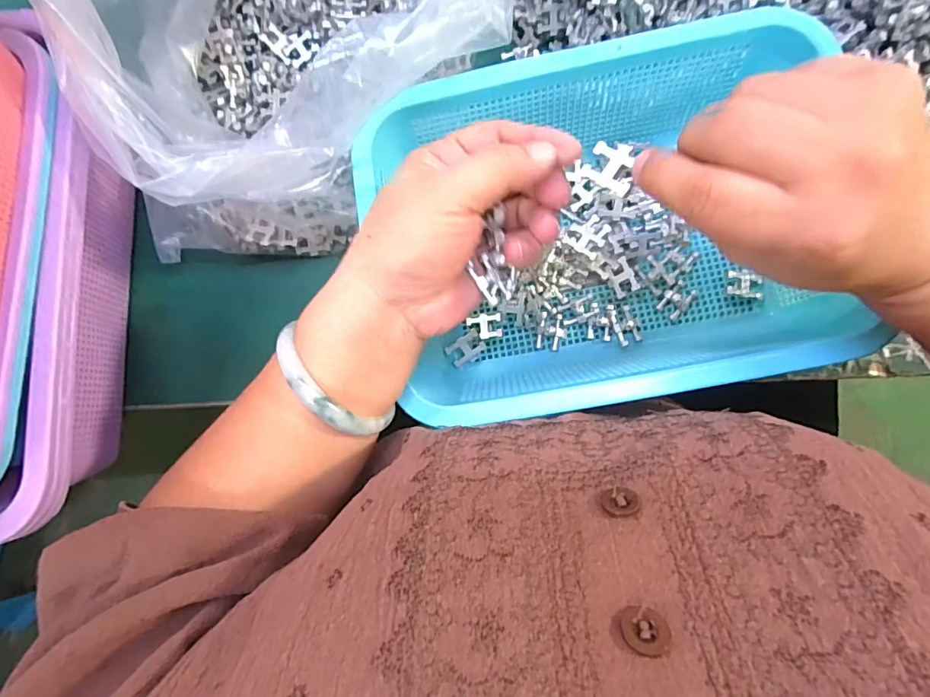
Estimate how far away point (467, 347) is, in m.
0.312
